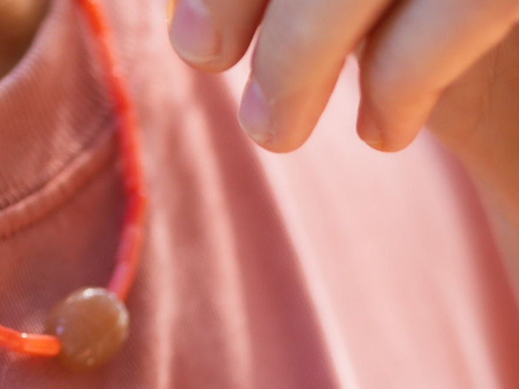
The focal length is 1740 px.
(1) Camera distance of the round stone bead, in inches? No need to be exact. Return JSON.
Solution: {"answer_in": 13}
(2) farther from camera: the surface at [341, 185] or the surface at [441, 44]? Return JSON.
Solution: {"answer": "surface at [341, 185]"}
(3) How far off is the surface at [205, 336] from whoever took this picture, in inches? No need to be exact. Return JSON.
Solution: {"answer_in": 14}
(4) Tell me if the surface at [213, 277] is nearer to the camera than 7 inches. Return JSON.
Solution: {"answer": false}
(5) How far is the round stone bead at pixel [87, 327] located from the surface at [213, 277], in inches? No need to be exact. Return JSON.
Solution: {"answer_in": 2}
